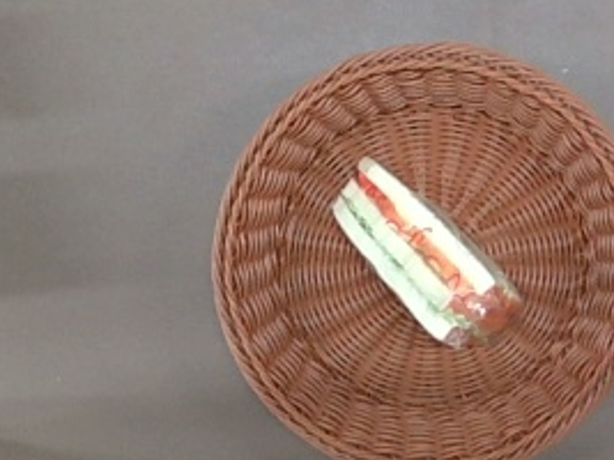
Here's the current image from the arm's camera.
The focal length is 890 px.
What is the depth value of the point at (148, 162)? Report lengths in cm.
It's 63.7 cm away.
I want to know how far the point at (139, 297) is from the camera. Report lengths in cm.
Close to 64.6 cm.
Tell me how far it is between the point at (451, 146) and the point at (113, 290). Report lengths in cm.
About 25.6 cm apart.
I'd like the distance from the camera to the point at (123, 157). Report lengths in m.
Close to 0.639 m.
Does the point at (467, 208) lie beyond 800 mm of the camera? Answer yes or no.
no
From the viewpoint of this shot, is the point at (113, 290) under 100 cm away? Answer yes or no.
yes
